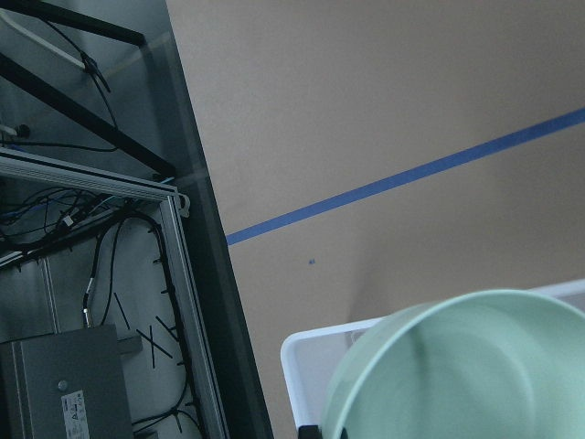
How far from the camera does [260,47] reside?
410 millimetres

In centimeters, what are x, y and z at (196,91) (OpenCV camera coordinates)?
(-9.8, -13.3, 43.3)

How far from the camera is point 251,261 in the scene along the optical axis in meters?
0.40

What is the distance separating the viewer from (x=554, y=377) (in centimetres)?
19.9

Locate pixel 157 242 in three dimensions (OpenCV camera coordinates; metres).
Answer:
(-0.429, 0.066, 1.349)

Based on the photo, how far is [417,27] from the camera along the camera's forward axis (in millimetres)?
352

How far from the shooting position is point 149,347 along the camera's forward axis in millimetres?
1339

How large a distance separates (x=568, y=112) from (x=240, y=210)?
275 mm

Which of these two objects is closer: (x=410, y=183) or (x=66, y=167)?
(x=410, y=183)

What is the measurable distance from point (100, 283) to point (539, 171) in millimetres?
1423

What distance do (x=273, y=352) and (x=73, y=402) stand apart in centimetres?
95.9

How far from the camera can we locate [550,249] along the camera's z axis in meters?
0.30

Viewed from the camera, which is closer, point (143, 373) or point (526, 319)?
point (526, 319)

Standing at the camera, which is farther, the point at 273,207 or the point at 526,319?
the point at 273,207

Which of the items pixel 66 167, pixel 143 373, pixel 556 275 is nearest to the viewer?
pixel 556 275

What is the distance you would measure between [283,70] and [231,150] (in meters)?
0.09

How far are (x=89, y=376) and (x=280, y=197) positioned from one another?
3.419ft

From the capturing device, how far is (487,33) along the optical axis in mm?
329

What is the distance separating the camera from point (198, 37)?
1.436 ft

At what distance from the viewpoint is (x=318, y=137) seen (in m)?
0.38

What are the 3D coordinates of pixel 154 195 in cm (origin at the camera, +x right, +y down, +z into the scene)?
(-42.3, -8.2, 129.7)

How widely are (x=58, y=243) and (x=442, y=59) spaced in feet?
5.06

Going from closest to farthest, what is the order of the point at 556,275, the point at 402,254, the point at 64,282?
1. the point at 556,275
2. the point at 402,254
3. the point at 64,282
